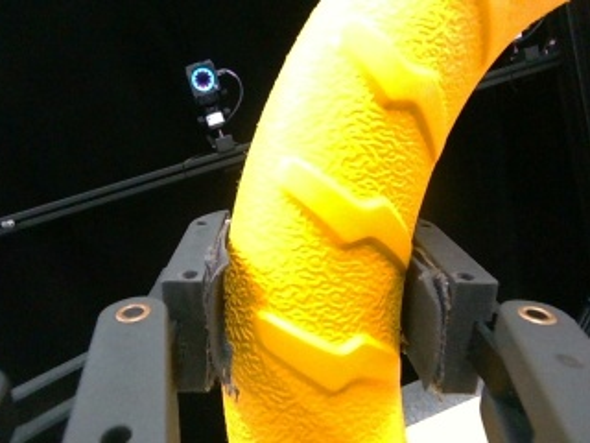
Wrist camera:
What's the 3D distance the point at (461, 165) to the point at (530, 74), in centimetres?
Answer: ~30.2 centimetres
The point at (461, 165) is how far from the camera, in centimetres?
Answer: ~126.2 centimetres
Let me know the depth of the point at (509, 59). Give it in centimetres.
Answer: ~116.4 centimetres
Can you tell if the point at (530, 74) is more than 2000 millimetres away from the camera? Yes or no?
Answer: no
